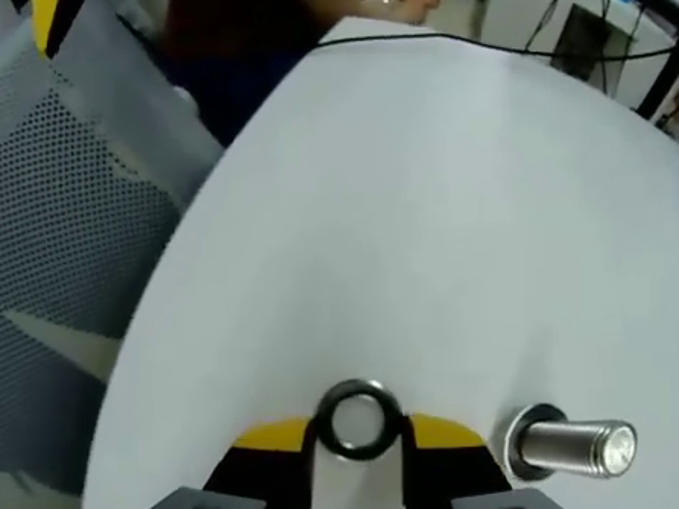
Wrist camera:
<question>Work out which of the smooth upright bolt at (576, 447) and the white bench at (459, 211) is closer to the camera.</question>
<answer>The smooth upright bolt is closest.</answer>
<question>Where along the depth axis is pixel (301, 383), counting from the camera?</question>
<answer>It's 132 mm away.</answer>
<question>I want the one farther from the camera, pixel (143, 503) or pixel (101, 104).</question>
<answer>I think pixel (101, 104).</answer>
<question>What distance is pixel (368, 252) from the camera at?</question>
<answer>Somewhere near 159 mm.</answer>
